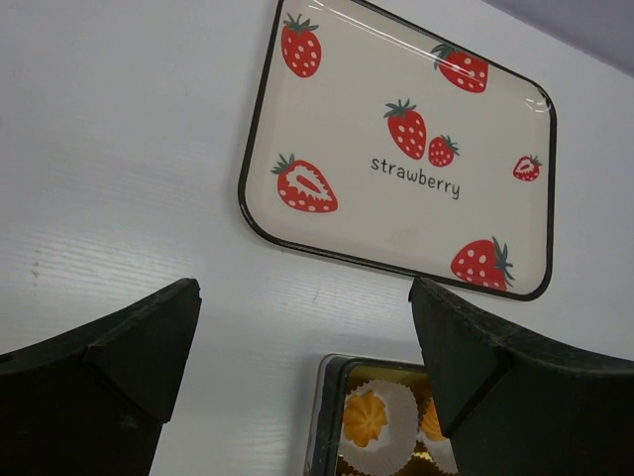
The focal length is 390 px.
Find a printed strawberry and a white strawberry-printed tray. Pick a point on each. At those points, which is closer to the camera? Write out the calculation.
Printed strawberry: at (304, 190), depth ~ 35.0 cm
White strawberry-printed tray: at (399, 156), depth ~ 39.4 cm
Depths: 35.0 < 39.4
Closer: printed strawberry
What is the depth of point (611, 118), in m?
0.53
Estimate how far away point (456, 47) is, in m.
0.43
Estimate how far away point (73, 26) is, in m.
0.30
